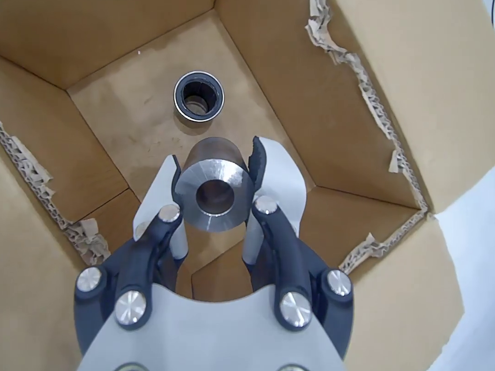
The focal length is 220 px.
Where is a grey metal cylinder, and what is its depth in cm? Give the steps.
Pixel: (215, 194)
Endpoints: (179, 196), (248, 174)
Size in the image = √((248 − 179)² + (196 − 174)²) = 72 px
True size ≈ 3.2 cm
Depth = focal length × true size / size in the image = 220 × 3.2 / 72 = 9.8 cm
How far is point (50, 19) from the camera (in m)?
0.160
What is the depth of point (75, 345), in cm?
12.6
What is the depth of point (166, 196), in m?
0.096
